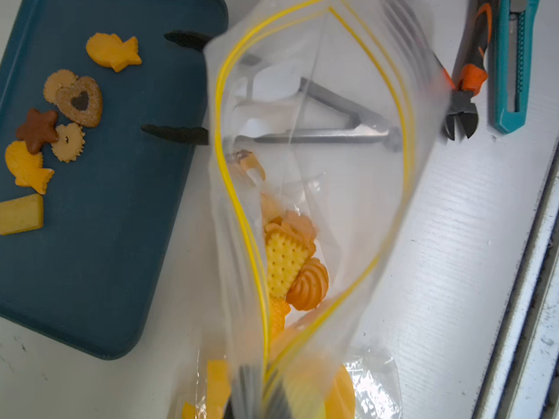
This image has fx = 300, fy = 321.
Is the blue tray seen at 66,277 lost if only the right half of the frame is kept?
yes
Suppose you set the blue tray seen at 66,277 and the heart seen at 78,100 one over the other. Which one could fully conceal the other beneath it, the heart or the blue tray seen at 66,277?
the blue tray
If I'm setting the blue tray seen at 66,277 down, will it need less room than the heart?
no
